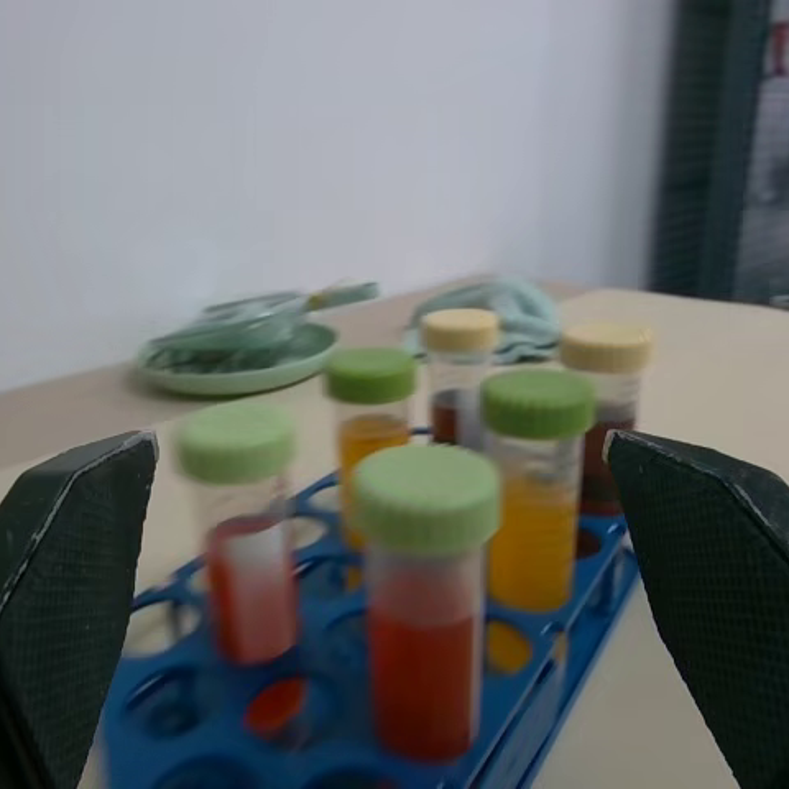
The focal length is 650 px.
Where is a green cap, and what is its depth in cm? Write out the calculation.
Location: (426, 500)
Edge pixels: (355, 499), (497, 499)
Size in pixels = 497 − 355 = 142 px
True size ≈ 3.1 cm
Depth = focal length × true size ÷ size in pixels = 650 × 3.1 ÷ 142 = 14.2 cm
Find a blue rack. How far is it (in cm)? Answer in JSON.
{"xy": [175, 732], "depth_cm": 18.3}
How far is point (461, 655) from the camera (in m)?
0.155
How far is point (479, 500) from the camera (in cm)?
13.9
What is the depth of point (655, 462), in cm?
8.7
